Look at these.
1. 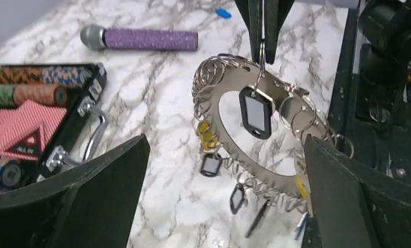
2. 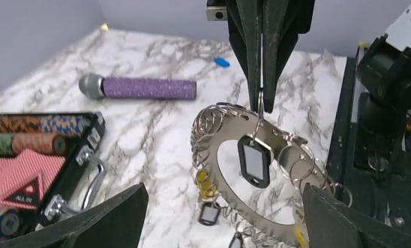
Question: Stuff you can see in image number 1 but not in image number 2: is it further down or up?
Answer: down

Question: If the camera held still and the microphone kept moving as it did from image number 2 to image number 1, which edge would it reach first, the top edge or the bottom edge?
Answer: the top edge

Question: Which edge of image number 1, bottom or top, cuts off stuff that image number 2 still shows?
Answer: top

